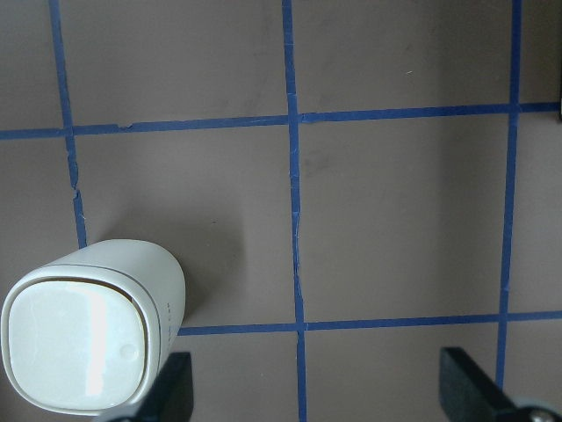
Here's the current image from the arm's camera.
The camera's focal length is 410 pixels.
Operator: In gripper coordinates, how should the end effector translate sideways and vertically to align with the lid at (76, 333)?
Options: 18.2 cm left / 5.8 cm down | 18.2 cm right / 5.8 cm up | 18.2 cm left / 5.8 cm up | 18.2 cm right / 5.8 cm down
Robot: 18.2 cm left / 5.8 cm down
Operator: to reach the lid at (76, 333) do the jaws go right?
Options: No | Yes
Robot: No
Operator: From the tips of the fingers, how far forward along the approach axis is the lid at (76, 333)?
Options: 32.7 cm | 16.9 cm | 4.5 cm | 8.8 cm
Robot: 16.9 cm
